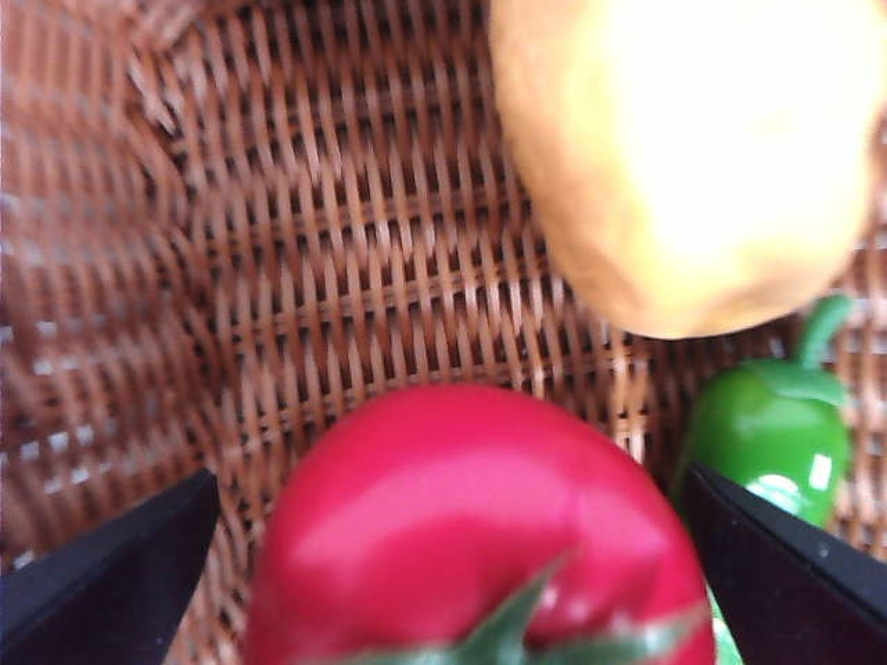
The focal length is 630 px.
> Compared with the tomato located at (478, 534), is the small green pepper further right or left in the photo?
Right.
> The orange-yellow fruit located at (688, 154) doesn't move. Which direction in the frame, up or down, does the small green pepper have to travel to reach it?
Up.
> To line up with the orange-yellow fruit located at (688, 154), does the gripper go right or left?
Right.
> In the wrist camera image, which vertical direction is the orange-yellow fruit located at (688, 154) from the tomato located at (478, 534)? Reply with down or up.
Up.
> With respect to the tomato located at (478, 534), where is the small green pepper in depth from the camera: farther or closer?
Farther.
